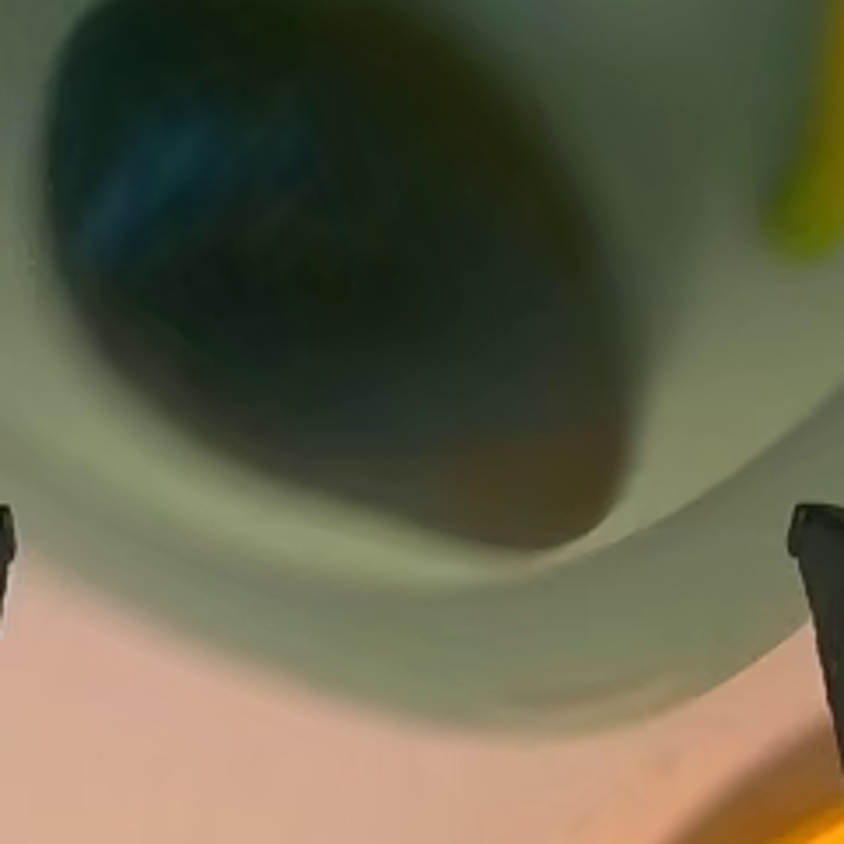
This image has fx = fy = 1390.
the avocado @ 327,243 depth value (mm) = 209
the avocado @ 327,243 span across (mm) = 94
